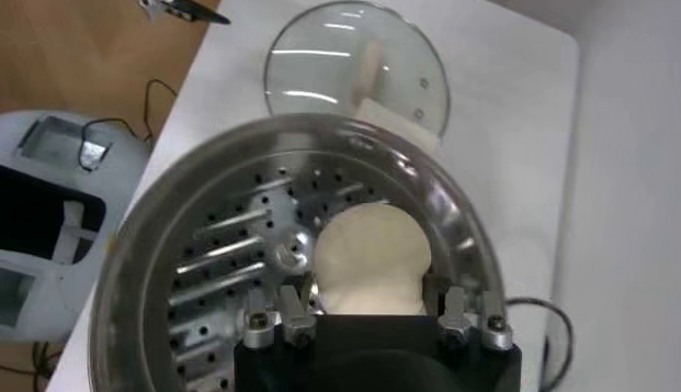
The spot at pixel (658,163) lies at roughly 431mm from the camera.
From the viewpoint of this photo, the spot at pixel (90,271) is 883mm away.
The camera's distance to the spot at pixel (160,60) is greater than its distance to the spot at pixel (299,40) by 743mm.
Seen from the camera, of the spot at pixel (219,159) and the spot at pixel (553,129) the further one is the spot at pixel (553,129).
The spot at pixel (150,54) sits 1285mm from the camera.
